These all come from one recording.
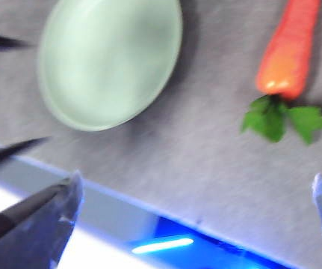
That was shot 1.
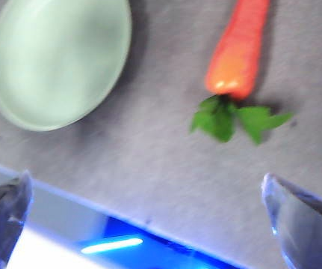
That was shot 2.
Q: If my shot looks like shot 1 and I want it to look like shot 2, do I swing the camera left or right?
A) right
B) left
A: A) right
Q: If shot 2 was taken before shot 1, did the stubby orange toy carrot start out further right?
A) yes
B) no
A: B) no
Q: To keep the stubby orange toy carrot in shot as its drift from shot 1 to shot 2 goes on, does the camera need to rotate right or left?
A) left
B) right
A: A) left
